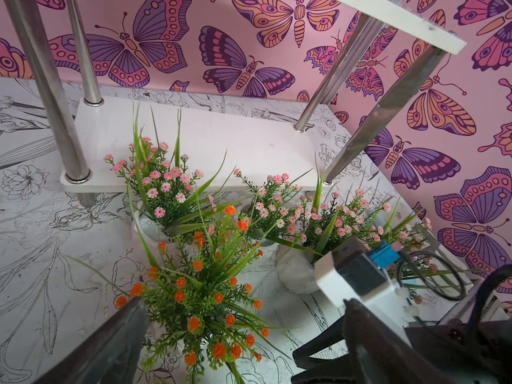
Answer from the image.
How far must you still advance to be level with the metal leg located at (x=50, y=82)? 0.155 m
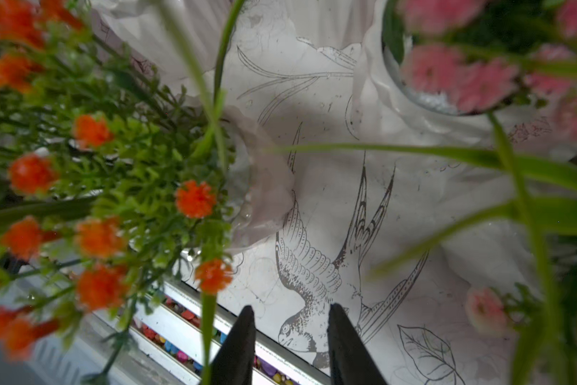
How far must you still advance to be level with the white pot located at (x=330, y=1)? 0.127 m
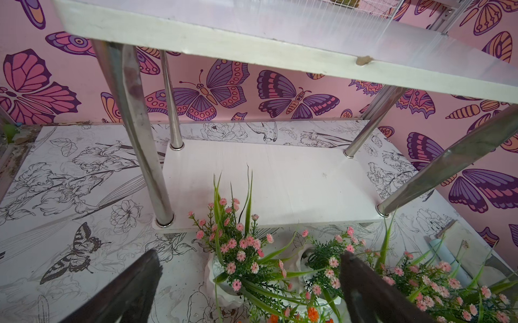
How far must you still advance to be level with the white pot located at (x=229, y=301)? 0.073 m
